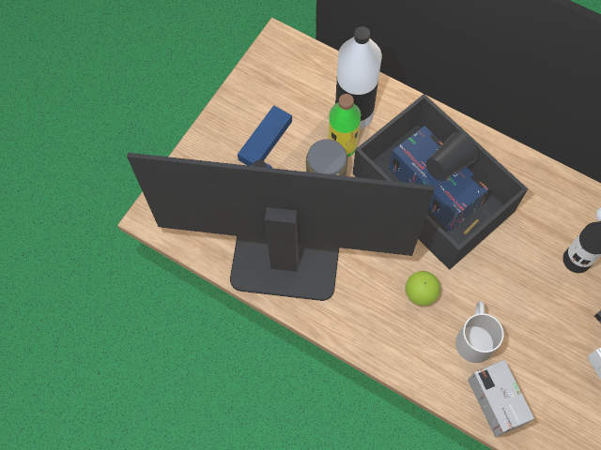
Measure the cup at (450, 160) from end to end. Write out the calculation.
Real size ≈ 10.7 cm
Edges: (434, 177), (471, 140)
Apparent size = √((471 - 434)² + (177 - 140)²) = 52 px
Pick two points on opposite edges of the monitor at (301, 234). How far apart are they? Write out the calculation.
Real size ≈ 50.8 cm
Edges: (155, 219), (414, 247)
Apparent size = √((414 - 155)² + (247 - 219)²) = 261 px
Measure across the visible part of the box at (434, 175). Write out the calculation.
Real size ≈ 20.7 cm
Edges: (402, 143), (472, 213)
Apparent size = √((472 - 402)² + (213 - 143)²) = 99 px
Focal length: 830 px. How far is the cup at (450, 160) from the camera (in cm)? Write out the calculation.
Depth = focal length · real size / apparent size = 830 · 10.7 / 52 = 170.8 cm
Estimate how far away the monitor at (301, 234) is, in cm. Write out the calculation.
Depth = focal length · real size / apparent size = 830 · 50.8 / 261 = 161.5 cm
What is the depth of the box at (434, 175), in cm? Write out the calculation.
Depth = focal length · real size / apparent size = 830 · 20.7 / 99 = 173.5 cm
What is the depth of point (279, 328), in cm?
254.5
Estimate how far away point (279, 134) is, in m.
1.855
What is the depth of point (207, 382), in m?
2.485
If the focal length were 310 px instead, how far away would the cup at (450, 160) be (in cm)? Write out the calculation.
Depth = focal length · real size / apparent size = 310 · 10.7 / 52 = 63.8 cm
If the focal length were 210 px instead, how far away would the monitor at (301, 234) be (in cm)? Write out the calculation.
Depth = focal length · real size / apparent size = 210 · 50.8 / 261 = 40.9 cm
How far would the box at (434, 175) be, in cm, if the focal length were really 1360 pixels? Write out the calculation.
Depth = focal length · real size / apparent size = 1360 · 20.7 / 99 = 284.4 cm
